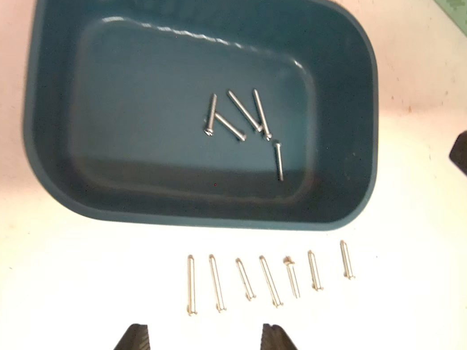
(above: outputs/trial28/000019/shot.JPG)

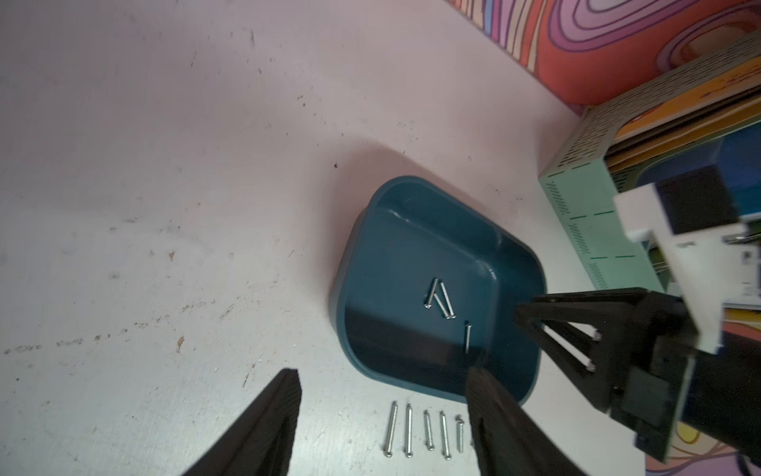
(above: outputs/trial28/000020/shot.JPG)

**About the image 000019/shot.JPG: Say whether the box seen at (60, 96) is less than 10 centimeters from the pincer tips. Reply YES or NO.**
NO

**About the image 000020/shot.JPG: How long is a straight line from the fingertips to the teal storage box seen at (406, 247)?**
21.1 centimeters

